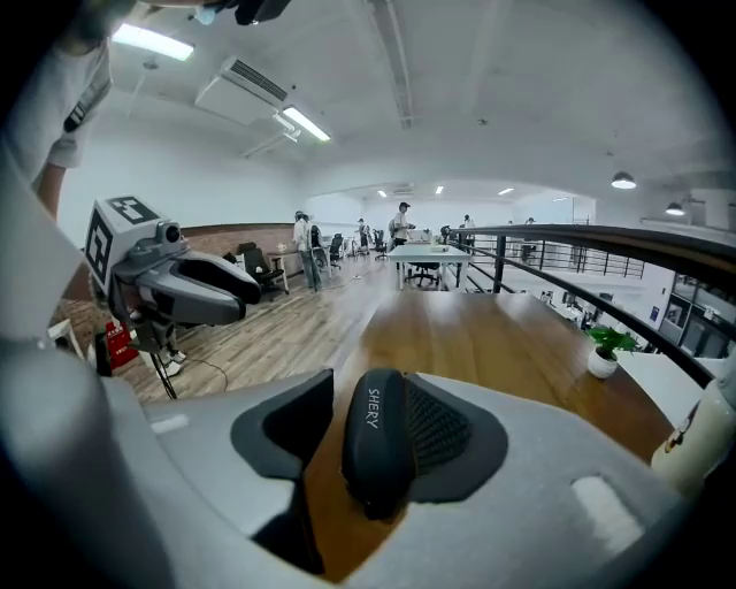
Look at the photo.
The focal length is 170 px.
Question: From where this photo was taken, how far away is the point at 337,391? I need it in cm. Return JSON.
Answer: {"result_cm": 25}

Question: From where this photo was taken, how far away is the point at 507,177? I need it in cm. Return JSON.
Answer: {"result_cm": 246}

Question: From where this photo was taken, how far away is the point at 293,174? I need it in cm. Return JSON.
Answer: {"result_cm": 360}

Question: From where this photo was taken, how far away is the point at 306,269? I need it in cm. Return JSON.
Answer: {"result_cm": 318}

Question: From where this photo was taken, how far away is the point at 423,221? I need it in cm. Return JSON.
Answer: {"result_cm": 475}

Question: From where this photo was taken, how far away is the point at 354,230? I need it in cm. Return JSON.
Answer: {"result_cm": 526}

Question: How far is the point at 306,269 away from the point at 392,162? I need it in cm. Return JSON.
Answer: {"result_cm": 274}

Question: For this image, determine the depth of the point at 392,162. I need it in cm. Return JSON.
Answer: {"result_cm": 305}

